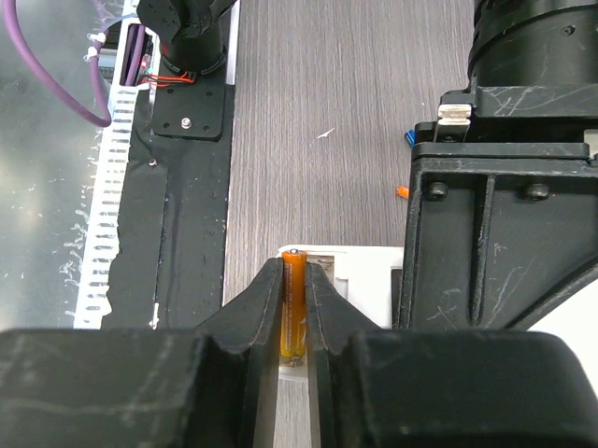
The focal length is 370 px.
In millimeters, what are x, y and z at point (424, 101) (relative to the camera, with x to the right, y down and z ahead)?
(145, -143, 424)

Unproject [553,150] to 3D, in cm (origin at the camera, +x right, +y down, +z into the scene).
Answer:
(7.0, -2.0, 10.0)

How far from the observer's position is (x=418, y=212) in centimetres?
11.3

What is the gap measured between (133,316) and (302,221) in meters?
0.180

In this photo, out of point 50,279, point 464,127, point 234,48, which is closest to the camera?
point 464,127

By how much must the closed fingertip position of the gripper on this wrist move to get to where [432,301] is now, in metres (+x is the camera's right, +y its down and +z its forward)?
(0.044, 0.006, -0.035)

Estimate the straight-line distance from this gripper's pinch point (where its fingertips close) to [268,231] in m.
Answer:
0.216

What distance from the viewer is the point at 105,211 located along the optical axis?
1.132ft

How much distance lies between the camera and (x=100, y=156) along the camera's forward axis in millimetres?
358

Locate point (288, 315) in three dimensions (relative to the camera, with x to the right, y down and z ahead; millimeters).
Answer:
(-4, 33, 129)

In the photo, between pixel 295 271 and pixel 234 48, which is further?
pixel 234 48

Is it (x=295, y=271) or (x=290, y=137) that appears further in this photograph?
(x=290, y=137)

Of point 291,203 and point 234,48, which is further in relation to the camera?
point 234,48

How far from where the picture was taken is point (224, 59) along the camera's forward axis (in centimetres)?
38.9

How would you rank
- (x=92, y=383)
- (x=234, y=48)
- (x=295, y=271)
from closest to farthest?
(x=92, y=383) → (x=295, y=271) → (x=234, y=48)

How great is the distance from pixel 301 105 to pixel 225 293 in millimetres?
217

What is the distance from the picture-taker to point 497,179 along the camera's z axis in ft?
0.347

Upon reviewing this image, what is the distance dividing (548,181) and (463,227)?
26 mm

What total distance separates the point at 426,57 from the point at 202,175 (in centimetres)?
30.3

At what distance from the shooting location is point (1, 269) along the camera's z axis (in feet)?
1.057

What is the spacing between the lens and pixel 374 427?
1.35 inches

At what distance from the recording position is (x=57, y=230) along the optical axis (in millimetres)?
336

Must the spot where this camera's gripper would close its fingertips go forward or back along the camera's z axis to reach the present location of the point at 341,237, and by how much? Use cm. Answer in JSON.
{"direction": "forward", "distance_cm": 22.1}

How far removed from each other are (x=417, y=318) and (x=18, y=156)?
39.8 cm

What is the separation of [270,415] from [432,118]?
0.395 meters

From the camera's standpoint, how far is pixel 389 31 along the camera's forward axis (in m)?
0.442

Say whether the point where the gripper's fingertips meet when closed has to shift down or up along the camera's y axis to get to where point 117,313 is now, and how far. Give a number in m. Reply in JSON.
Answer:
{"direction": "down", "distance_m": 0.062}
